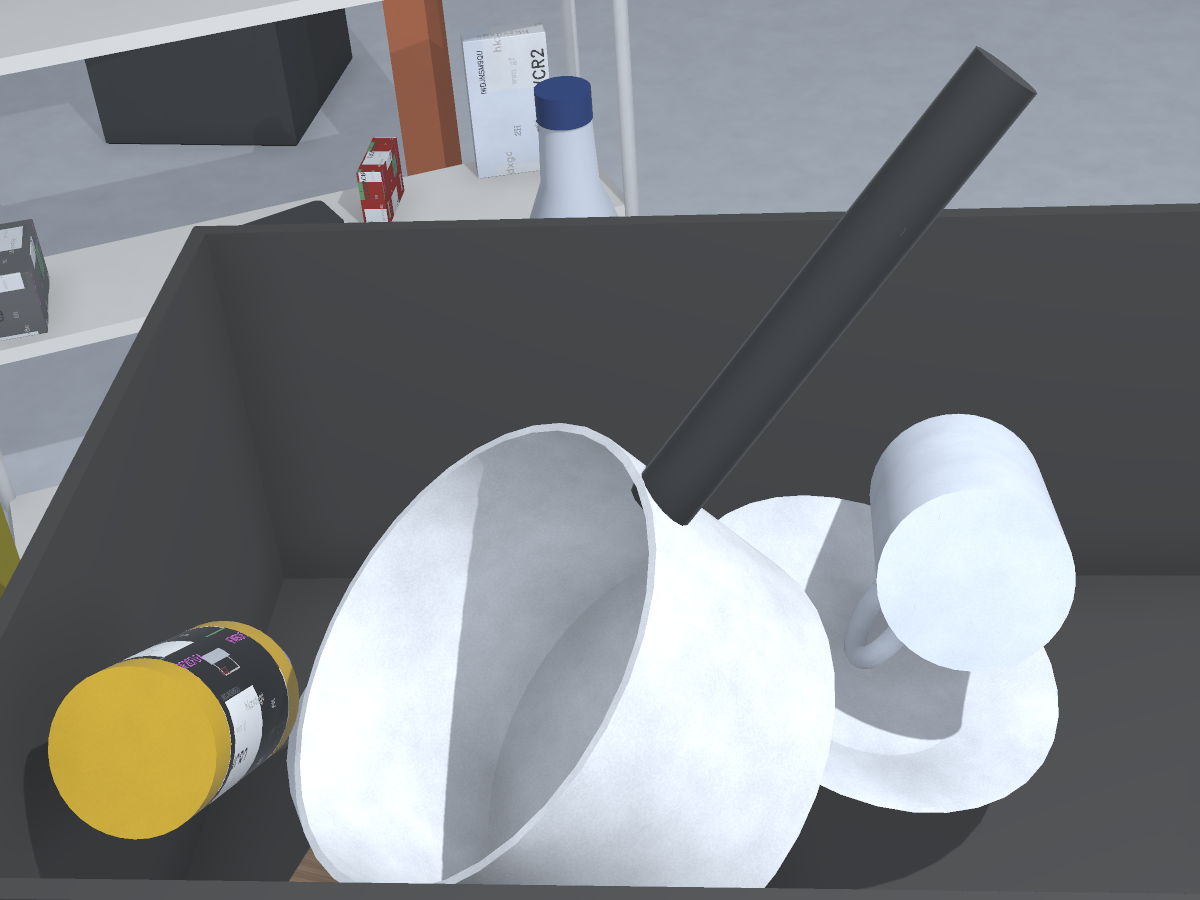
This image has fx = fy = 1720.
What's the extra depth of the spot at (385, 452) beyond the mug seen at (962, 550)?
211 mm
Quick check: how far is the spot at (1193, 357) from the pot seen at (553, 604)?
352 mm
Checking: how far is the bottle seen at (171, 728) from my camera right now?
588 mm
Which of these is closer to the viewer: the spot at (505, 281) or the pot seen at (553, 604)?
the pot seen at (553, 604)
